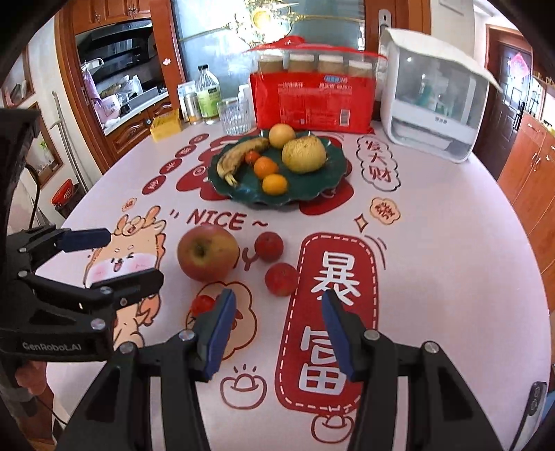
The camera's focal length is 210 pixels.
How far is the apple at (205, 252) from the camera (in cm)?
21.3
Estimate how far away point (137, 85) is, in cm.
103.8
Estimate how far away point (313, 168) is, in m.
0.311
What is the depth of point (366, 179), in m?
0.325
